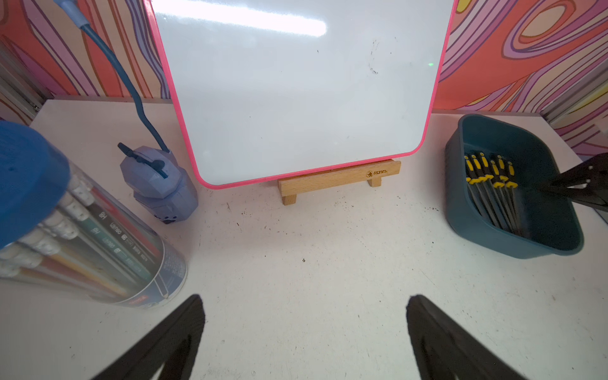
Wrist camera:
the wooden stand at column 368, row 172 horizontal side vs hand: Right.
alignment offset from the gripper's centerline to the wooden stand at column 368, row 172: Right by 9.4 cm and down by 3.5 cm.
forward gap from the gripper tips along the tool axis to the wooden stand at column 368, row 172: 22.7 cm.
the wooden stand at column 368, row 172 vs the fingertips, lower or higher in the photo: Higher.
